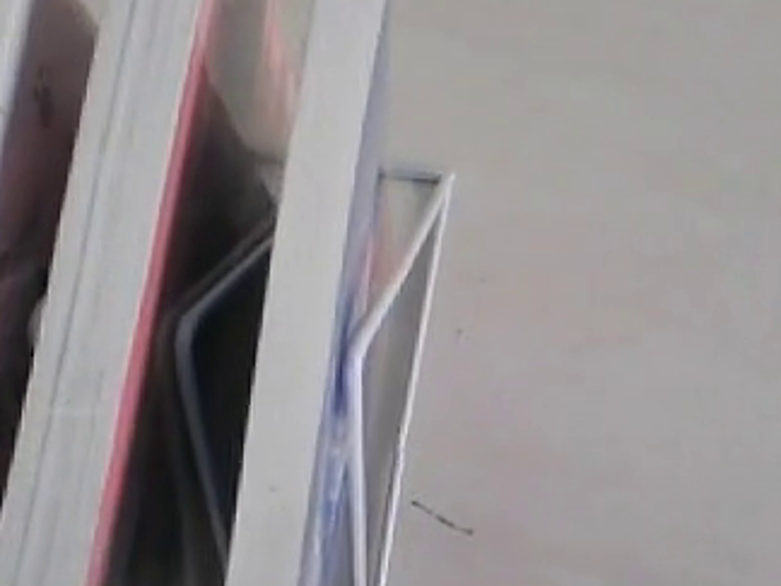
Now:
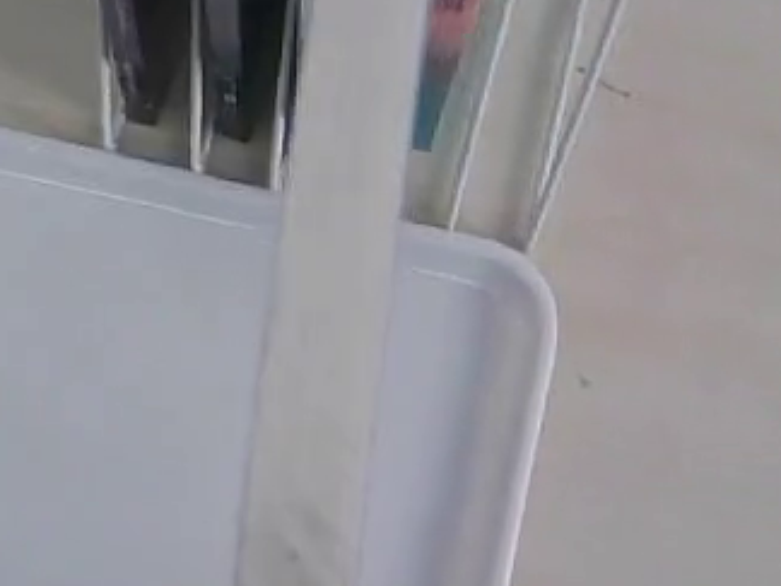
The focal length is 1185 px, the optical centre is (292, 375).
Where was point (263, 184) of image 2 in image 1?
out of view
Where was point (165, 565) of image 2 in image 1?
out of view
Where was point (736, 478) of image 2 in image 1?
out of view
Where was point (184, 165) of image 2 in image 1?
out of view
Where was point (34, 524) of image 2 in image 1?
out of view
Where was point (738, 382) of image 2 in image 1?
out of view
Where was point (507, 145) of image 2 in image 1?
out of view
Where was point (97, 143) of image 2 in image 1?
out of view
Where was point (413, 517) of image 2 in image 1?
out of view
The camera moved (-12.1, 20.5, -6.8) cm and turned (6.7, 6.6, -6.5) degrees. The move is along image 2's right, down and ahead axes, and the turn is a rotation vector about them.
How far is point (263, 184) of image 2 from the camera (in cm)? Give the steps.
Same point in image 1: out of view, so can't triangulate
Estimated depth ≈ 44.6 cm
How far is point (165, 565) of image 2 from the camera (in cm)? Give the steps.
Same point in image 1: out of view, so can't triangulate
Estimated depth ≈ 40.3 cm
